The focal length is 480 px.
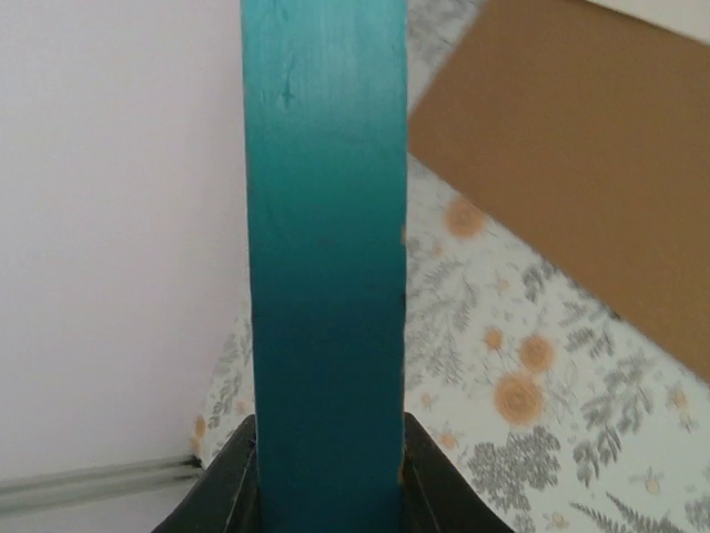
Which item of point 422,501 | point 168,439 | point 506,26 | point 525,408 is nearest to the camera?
point 422,501

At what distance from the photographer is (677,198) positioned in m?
0.357

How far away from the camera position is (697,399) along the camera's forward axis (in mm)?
336

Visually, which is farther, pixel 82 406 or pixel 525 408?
pixel 82 406

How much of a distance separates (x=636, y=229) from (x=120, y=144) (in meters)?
0.473

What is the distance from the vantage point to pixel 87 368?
55.6cm

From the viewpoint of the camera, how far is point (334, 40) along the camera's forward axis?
2.63 inches

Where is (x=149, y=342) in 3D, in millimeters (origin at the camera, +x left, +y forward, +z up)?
(267, 602, -98)

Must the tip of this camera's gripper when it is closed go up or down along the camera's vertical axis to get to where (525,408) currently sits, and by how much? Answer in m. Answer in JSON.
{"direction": "down", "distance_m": 0.083}

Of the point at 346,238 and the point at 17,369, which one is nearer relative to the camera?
the point at 346,238

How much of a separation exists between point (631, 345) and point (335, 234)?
0.364 m

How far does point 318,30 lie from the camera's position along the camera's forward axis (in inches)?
2.61

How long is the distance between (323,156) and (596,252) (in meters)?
0.370

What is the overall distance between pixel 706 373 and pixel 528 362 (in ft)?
0.388

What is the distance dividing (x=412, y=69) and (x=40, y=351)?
0.521 m

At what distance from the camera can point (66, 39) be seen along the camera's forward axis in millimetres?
407

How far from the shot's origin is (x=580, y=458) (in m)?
0.375

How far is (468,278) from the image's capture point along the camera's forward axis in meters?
0.457

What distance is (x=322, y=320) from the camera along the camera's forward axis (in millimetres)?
73

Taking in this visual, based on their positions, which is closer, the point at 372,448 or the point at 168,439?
the point at 372,448

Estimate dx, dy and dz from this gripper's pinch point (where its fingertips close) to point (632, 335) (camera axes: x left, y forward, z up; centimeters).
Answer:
(-20.8, 27.1, -1.7)

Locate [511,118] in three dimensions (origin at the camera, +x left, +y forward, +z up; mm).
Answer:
(-142, 449, 136)

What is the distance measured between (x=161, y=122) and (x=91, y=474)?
1.553ft

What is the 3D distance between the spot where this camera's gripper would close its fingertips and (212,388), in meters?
0.651

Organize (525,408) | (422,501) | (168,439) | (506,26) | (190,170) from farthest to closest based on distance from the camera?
(168,439), (190,170), (506,26), (525,408), (422,501)

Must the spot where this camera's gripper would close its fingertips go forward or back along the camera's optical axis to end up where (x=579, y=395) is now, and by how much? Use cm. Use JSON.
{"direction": "forward", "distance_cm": 28.7}

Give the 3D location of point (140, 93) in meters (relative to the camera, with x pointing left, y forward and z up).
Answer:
(0.218, 0.469, 0.175)
